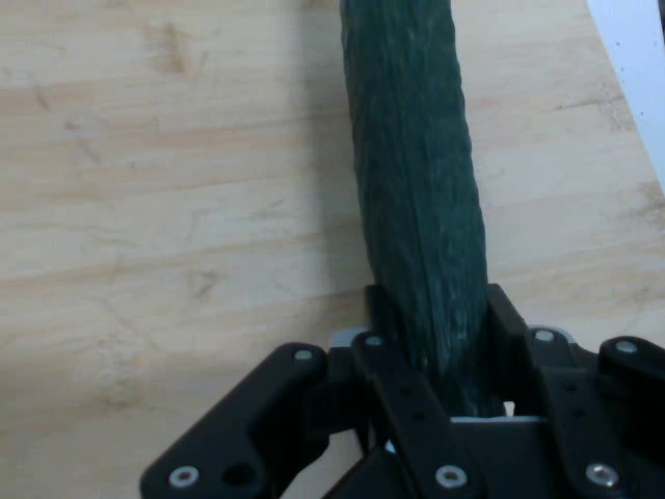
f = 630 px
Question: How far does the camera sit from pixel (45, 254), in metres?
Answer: I'd say 0.200 metres.

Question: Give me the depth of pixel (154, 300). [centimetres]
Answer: Roughly 20.0 centimetres from the viewpoint.

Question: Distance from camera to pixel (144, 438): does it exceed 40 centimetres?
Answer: no

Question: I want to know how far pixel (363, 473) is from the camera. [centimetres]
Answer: I'd say 10.5 centimetres.

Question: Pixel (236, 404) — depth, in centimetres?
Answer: I'd estimate 12.5 centimetres.

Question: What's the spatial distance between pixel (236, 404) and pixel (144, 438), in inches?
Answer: It comes to 2.9 inches.

